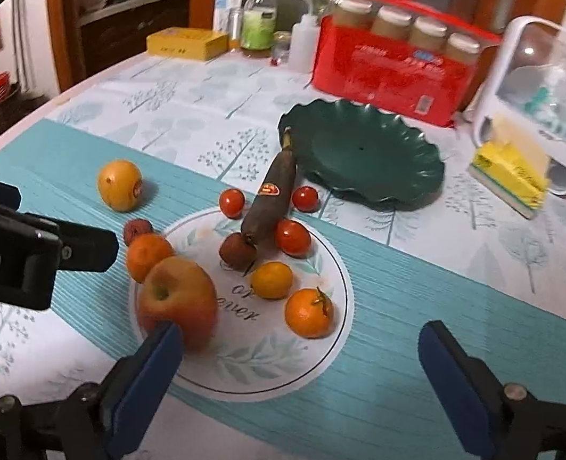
| apple pixel | (176, 301) |
| the surface at (482, 297) depth value | 0.302 m |
| the surface at (359, 199) distance to camera | 0.382 m |
